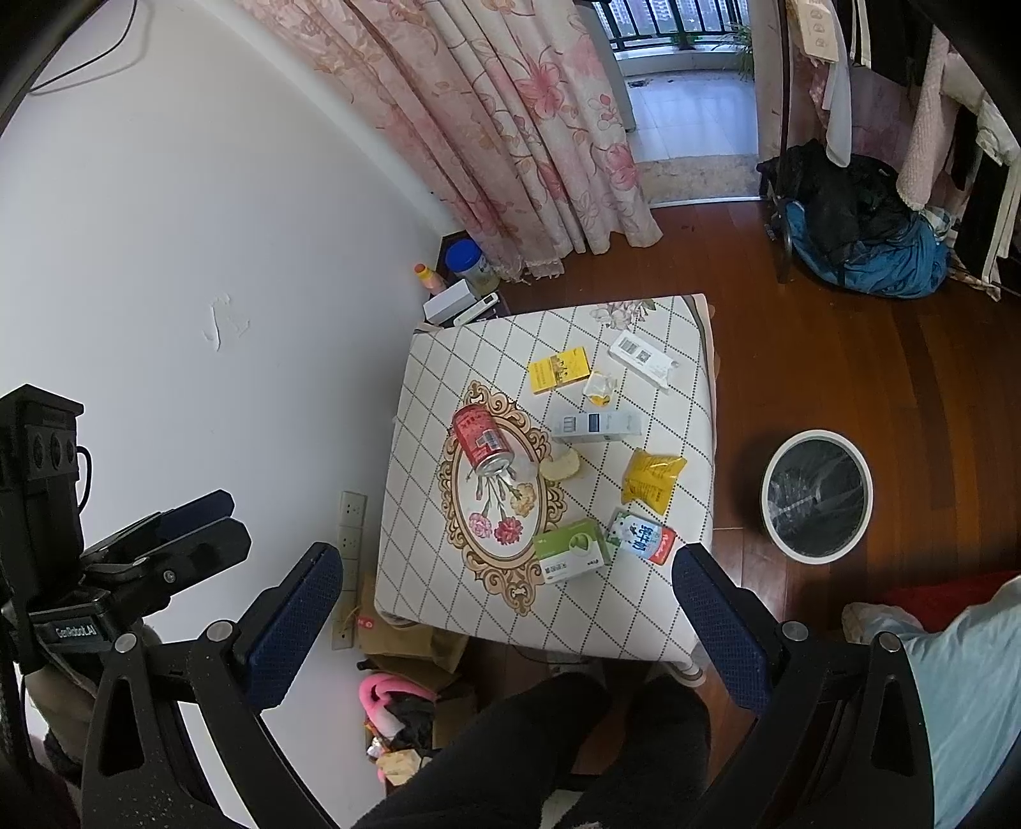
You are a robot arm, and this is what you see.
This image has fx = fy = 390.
How broad is the green-and-white box seen at (568, 551)? Give it in centimetres.
9 centimetres

In the actual world, the green-and-white box seen at (568, 551) is how far from the yellow snack bag seen at (650, 476)? Give it in centimetres.
15 centimetres

Depth to the green-and-white box seen at (568, 551), please. Give it in centimetres.
50 centimetres

